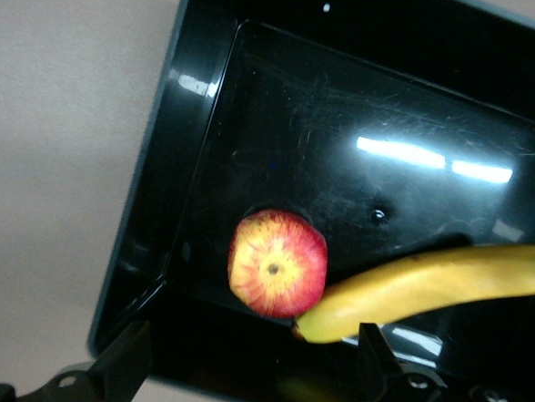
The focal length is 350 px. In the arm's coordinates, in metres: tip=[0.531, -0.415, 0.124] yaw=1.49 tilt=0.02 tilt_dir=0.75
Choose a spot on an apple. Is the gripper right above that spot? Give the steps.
Apple: pixel (276, 263)
Where the gripper would land: (258, 298)
Offset right in the image ≈ 0.011 m
Offset up in the image ≈ 0.023 m
Image right, in the arm's axes = (cos(yaw), sin(yaw)) = (cos(1.49), sin(1.49)) = (0.081, 0.997)
Image up, in the arm's axes = (-sin(yaw), cos(yaw)) = (-0.997, 0.081)
Move = offset right × image right + offset up × image up = 0.011 × (0.081, 0.997) + 0.023 × (-0.997, 0.081) = (-0.022, 0.013) m
New position = tip + move = (0.531, -0.415) + (-0.022, 0.013) = (0.509, -0.402) m
Length of the move = √((-0.022)² + 0.013²) = 0.026 m
Lined up (within 0.02 m)? 0.026 ≥ 0.02, so no
